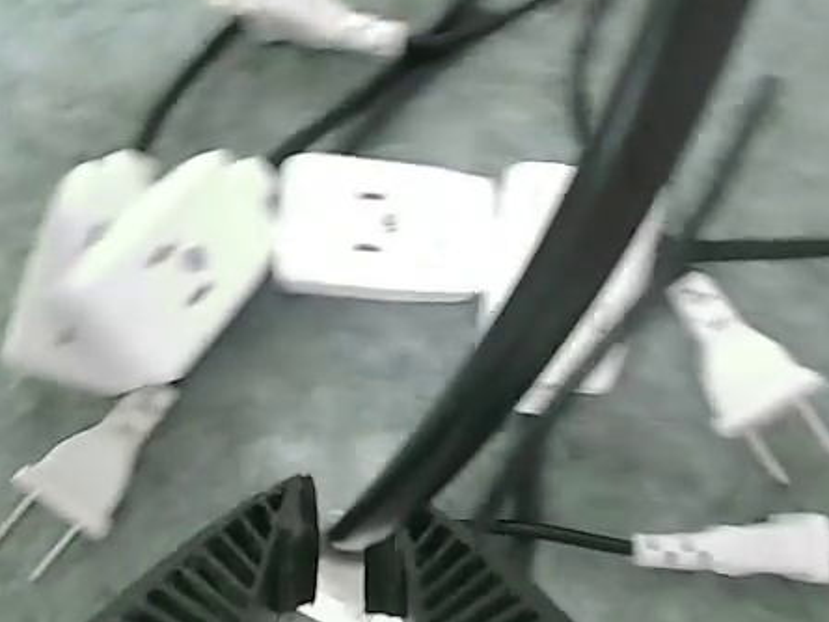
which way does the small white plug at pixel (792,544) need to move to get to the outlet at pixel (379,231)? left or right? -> left
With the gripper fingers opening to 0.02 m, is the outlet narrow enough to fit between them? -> Nope
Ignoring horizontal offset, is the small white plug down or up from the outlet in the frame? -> down
